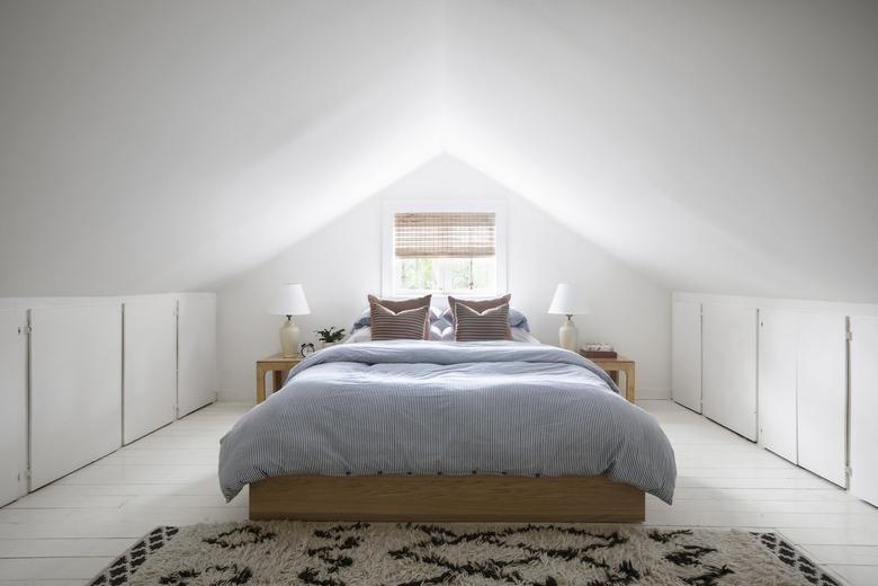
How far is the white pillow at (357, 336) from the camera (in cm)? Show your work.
Edge pixels: (344, 341), (371, 339)
Real size ≈ 20.6 cm
Size in the image = √((371 − 344)² + (341 − 339)²) = 27 px
Focal length ≈ 550 px
Depth = focal length × real size ÷ size in the image = 550 × 20.6 ÷ 27 = 419.6 cm
